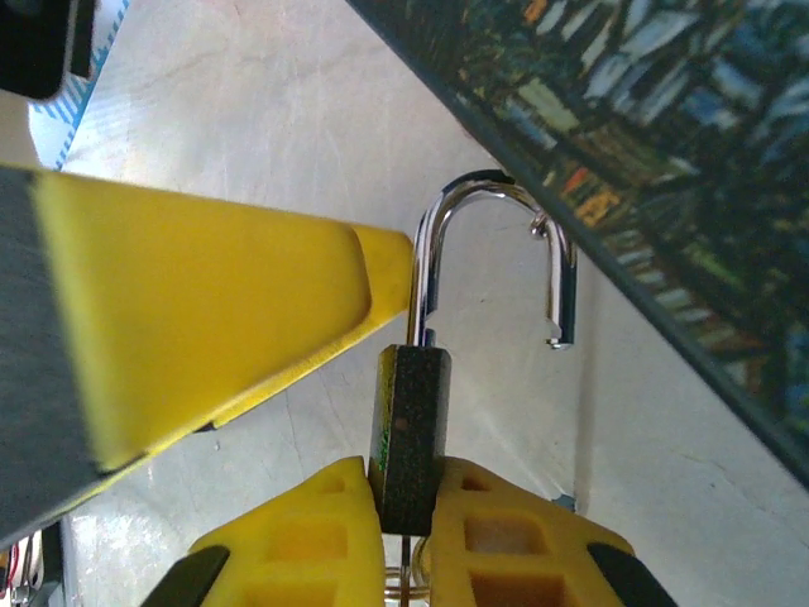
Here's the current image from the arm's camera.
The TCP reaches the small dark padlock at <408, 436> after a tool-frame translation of 0.0 cm right, 2.1 cm up and 0.9 cm back.
